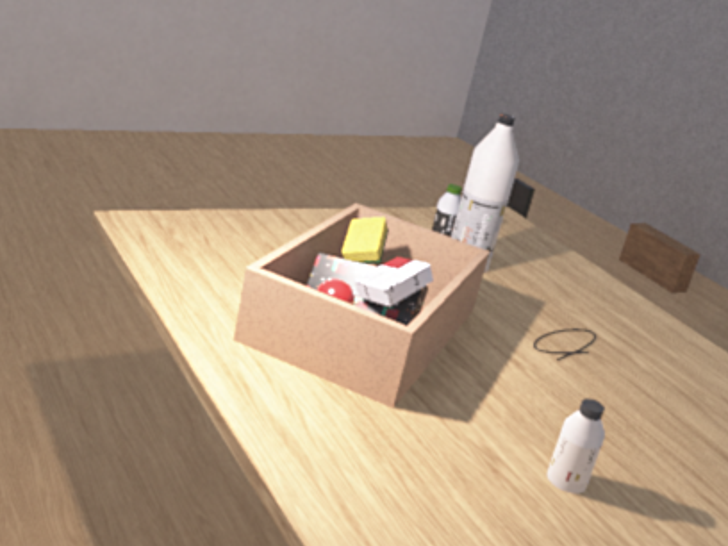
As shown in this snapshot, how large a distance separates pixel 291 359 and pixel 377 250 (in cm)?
23.9

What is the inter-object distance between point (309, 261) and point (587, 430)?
1.787 feet

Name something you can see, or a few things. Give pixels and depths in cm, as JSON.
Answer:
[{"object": "bottle", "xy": [579, 448], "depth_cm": 111.6}, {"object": "box", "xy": [393, 281], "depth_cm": 131.5}]

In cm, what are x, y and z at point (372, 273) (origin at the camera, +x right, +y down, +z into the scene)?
(1.3, 0.1, 136.0)

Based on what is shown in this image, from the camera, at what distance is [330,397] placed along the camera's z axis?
4.036 ft

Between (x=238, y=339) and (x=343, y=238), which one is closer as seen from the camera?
(x=238, y=339)

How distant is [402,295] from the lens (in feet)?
4.318

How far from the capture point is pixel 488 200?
1654 mm

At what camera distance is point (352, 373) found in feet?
4.082

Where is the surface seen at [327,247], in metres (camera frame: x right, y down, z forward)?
(-0.062, -0.044, 1.497)

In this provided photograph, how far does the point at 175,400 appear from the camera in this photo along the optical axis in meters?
2.645

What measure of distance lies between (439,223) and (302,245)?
0.475 m

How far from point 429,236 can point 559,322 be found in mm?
294

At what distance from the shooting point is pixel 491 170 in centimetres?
162.9

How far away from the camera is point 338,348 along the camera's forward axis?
124.1 cm

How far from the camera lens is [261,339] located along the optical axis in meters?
1.290

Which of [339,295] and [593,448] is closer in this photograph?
[593,448]
